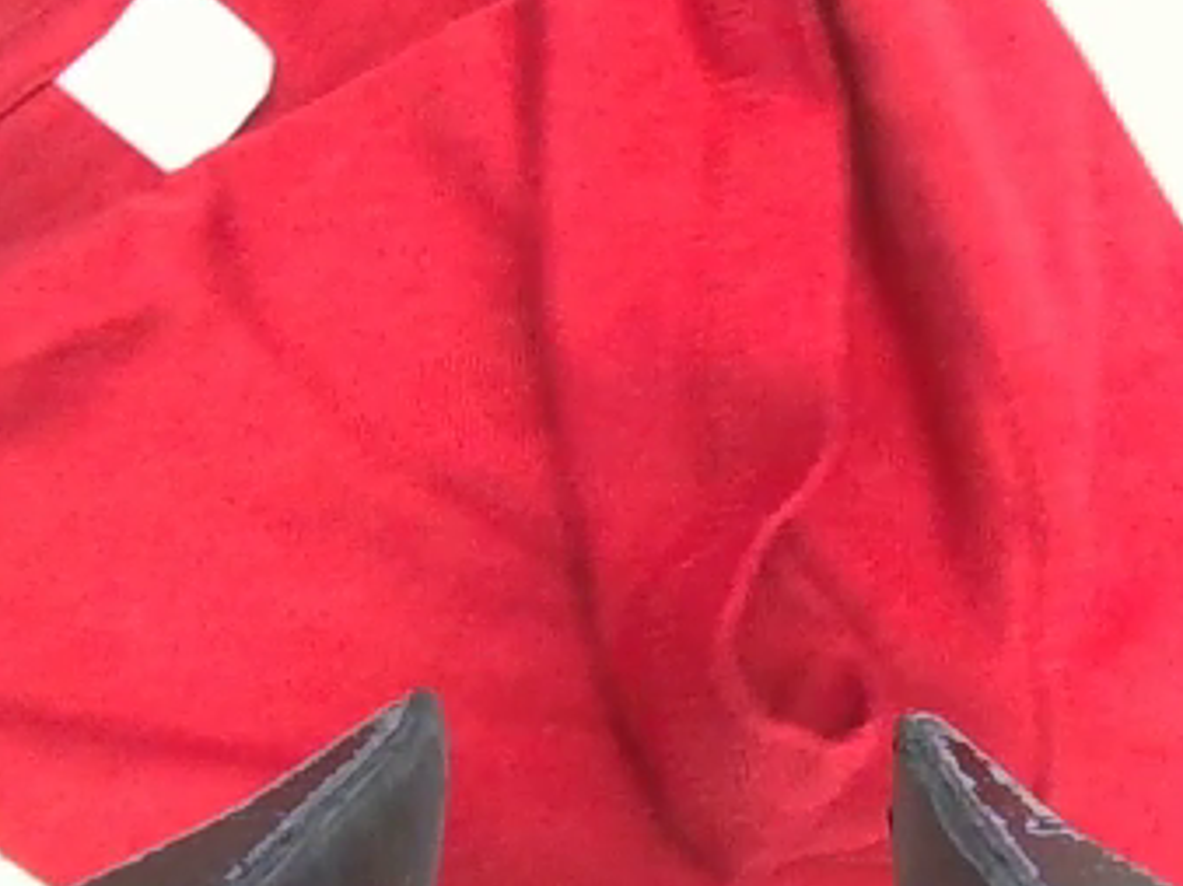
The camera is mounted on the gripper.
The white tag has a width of 26 mm.
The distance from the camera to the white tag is 232 mm.
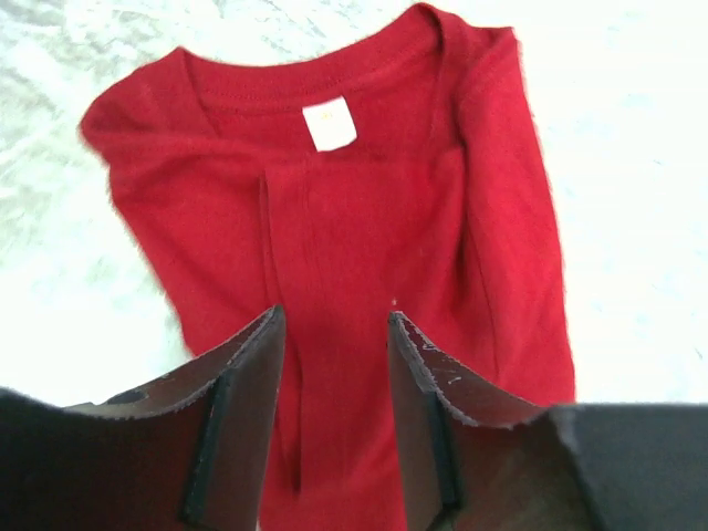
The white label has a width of 27 mm.
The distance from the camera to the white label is 255 mm.
